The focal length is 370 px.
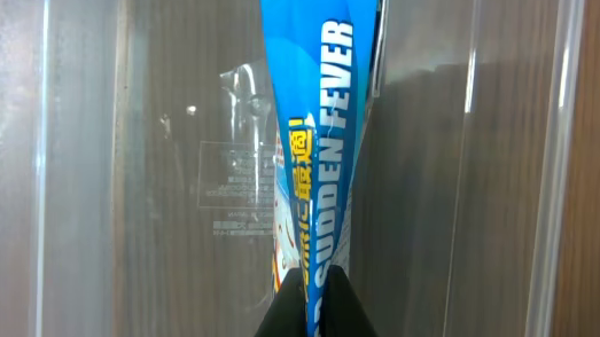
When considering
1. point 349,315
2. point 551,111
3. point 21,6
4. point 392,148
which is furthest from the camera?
point 551,111

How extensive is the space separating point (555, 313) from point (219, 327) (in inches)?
8.08

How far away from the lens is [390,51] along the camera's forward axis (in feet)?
0.604

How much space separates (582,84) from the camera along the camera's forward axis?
0.707ft

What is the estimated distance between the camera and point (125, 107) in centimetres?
15.8

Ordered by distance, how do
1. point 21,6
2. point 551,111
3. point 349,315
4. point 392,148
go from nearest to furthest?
point 349,315 → point 21,6 → point 392,148 → point 551,111

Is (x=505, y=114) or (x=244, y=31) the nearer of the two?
(x=244, y=31)

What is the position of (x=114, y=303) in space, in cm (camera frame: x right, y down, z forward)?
(-8.0, 5.8, 16.4)

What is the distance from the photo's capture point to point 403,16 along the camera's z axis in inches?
7.25

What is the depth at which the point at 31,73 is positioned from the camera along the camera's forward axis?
149mm

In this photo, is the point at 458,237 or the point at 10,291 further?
the point at 458,237

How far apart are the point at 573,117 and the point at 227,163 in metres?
0.205

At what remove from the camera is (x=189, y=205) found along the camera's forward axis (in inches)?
6.61

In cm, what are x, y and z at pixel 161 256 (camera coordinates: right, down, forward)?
(-6.1, 3.9, 16.7)

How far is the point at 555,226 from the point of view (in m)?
0.220

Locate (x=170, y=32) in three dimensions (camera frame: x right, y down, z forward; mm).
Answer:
(-55, -58, 159)

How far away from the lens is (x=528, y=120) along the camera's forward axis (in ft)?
0.683

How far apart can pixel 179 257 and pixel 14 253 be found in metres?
0.063

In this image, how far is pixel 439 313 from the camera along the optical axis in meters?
0.206

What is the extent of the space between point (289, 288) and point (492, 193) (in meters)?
0.170

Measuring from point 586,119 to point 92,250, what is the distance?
10.91 inches

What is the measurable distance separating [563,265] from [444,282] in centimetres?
8.7
